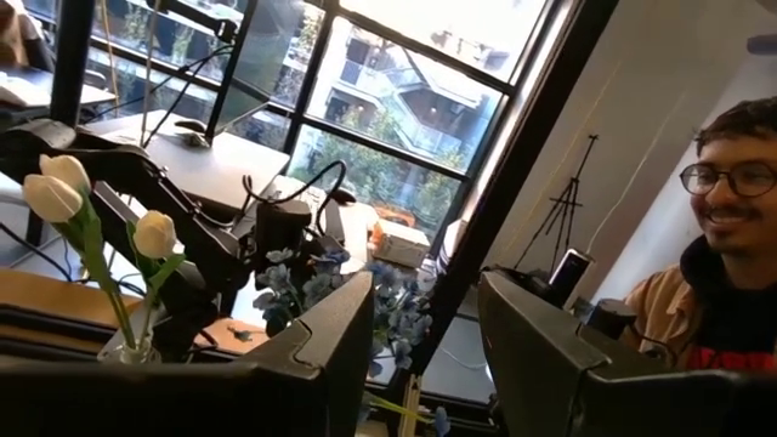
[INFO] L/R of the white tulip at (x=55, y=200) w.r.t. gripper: Left
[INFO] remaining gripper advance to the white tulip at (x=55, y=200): 24 cm
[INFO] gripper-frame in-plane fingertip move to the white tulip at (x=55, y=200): Left 31 cm; down 5 cm
